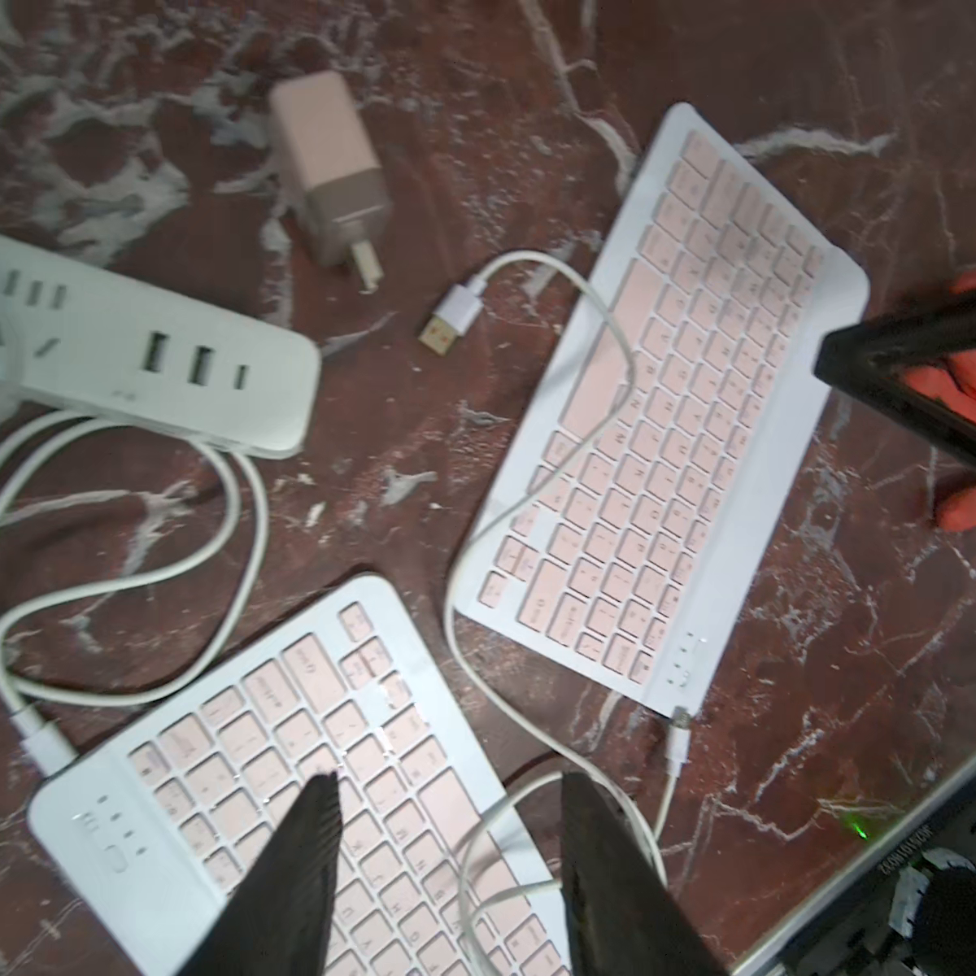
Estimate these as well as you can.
A point one quarter of the way from the pink charger toward the white power strip lies on which side of the pink charger, right or left?
left

A hand sweeping in sideways from the right side of the frame would come level with which one first, the white power strip or the pink charger?
the pink charger

